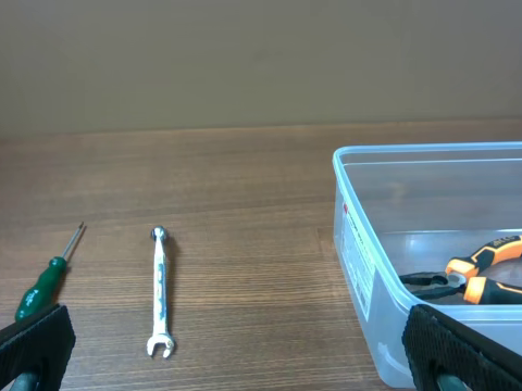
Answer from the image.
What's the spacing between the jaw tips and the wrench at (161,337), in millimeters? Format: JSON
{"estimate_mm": 199}

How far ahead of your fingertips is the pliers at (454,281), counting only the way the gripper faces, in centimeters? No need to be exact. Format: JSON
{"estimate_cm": 16}

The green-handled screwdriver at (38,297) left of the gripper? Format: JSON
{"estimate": true}

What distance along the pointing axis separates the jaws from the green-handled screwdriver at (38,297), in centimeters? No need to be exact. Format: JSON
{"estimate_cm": 16}

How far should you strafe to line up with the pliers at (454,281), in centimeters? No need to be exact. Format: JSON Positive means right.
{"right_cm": 18}

